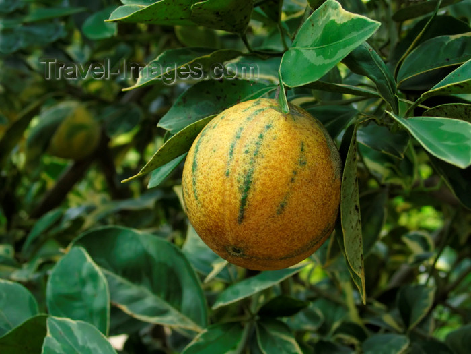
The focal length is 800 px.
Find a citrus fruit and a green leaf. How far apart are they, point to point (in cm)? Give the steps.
Citrus fruit: at (262, 185), depth: about 33.5 cm
Green leaf: at (351, 210), depth: about 34.8 cm
Difference in the image plane: about 4.1 cm
Depth difference = 34.8 - 33.5 = 1.3 cm
Distance = sqrt(difference in the image plane^2 + depth difference^2) = sqrt(4.1^2 + 1.3^2) = 4.3 cm
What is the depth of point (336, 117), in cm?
41.1
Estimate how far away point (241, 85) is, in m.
0.40
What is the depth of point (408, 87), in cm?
41.1
